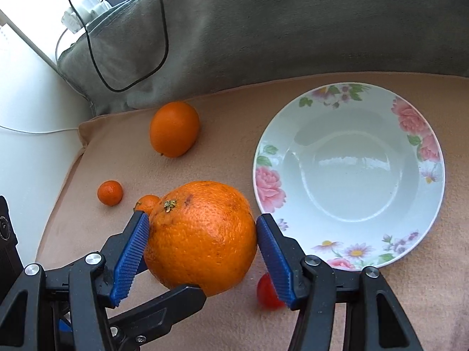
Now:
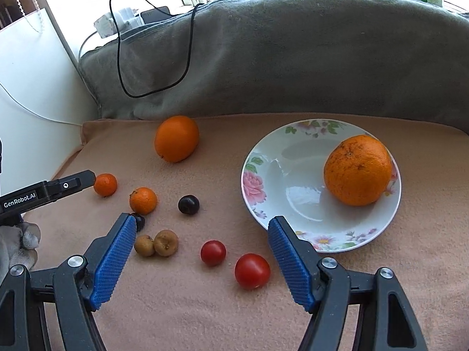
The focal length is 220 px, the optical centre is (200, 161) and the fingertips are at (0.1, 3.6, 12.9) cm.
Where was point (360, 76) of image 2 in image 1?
[380, 26]
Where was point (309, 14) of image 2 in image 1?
out of view
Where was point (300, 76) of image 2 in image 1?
[307, 33]
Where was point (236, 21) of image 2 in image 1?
out of view
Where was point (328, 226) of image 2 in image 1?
[362, 232]
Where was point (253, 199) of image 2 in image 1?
[270, 204]
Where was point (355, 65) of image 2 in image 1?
[373, 12]
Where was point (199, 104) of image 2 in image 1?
[192, 84]
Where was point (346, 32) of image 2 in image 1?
out of view
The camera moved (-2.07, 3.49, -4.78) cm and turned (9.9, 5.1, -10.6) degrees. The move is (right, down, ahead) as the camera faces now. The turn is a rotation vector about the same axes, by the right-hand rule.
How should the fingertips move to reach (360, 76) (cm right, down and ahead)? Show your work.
In image 1: (380, 26)
Lens distortion: too large to triangulate
Depth ≈ 21.5 cm
Right of the camera ≈ 21.0 cm
Down from the camera ≈ -11.0 cm
From the fingertips = (right, down, depth) − fingertips = (21.0, -11.0, 21.5) − (0.1, 3.6, 12.9) = (20.9, -14.6, 8.6) cm
If I closed now, would that point be between the fingertips? no
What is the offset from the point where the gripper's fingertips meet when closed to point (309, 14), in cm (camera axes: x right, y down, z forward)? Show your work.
In image 1: out of view, so can't triangulate
Depth ≈ 19.2 cm
Right of the camera ≈ 12.9 cm
Down from the camera ≈ -17.3 cm
From the fingertips = (right, down, depth) − fingertips = (12.9, -17.3, 19.2) − (0.1, 3.6, 12.9) = (12.8, -20.9, 6.3) cm
If I closed now, would that point be between the fingertips? no
